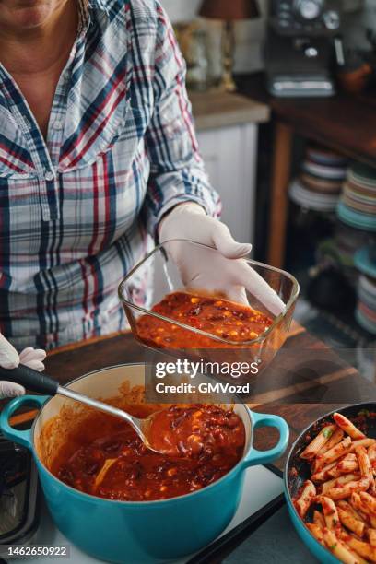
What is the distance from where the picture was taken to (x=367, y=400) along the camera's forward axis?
1.09m

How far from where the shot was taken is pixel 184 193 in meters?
1.45

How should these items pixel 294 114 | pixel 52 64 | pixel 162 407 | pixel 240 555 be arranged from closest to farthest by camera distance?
1. pixel 240 555
2. pixel 162 407
3. pixel 52 64
4. pixel 294 114

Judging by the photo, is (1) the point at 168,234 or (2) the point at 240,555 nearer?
(2) the point at 240,555

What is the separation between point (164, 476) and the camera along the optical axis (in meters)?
0.88

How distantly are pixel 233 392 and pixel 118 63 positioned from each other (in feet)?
2.44

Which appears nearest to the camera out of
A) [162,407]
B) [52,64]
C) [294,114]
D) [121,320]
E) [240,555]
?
[240,555]

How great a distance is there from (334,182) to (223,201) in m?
0.44

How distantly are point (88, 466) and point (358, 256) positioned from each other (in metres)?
1.79

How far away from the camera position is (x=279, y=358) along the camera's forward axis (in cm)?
118

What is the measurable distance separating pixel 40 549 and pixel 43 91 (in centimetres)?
85

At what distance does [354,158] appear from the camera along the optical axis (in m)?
2.59

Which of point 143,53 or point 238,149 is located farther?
point 238,149

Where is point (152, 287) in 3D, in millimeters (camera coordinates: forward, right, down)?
(1572, -83, 12)

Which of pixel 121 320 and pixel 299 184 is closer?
pixel 121 320

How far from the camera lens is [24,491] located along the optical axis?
2.96 ft

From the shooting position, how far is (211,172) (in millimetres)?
2629

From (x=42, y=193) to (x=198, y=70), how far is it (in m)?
1.66

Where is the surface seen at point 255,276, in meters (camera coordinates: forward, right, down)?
(1.11, 0.11, -0.01)

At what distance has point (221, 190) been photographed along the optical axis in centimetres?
268

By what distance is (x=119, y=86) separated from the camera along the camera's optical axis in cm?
136

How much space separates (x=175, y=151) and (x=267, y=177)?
1.49 metres

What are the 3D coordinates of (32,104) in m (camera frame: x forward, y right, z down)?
(1.30, -0.30, -0.34)
